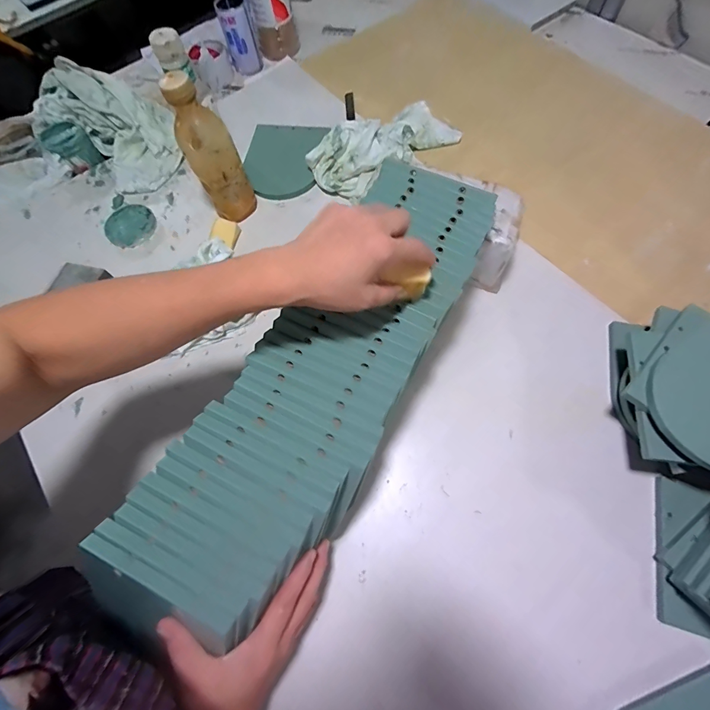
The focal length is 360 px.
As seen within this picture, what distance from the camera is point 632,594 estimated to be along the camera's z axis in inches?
15.16

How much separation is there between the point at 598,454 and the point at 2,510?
188.8 centimetres

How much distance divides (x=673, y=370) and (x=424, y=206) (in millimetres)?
339

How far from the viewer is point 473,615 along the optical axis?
0.386 m

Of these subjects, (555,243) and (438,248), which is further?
(555,243)

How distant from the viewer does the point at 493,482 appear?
1.435ft

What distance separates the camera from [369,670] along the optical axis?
1.241 feet

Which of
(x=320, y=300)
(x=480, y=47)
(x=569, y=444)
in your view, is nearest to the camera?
(x=320, y=300)

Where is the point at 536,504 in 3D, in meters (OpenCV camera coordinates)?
(0.212, 0.175, 0.424)

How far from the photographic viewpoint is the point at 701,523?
1.269 feet

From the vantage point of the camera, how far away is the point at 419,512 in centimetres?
42.9

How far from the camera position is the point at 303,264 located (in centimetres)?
28.5

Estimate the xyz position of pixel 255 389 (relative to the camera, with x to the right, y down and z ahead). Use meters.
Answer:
(-0.095, 0.032, 0.343)

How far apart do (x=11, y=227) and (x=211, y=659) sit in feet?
2.606

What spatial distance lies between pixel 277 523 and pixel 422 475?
20.3cm

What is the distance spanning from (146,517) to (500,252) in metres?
0.485

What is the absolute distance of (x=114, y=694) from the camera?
0.222 meters

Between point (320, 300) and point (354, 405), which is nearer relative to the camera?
point (320, 300)

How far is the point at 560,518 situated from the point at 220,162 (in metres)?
0.636

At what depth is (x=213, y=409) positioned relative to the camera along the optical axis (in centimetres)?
34.0

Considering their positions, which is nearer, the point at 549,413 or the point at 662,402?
the point at 662,402

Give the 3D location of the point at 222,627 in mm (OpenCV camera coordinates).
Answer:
(-102, 211, 280)

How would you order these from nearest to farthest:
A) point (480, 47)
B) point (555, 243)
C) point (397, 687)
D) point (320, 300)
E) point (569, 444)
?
point (320, 300) < point (397, 687) < point (569, 444) < point (555, 243) < point (480, 47)
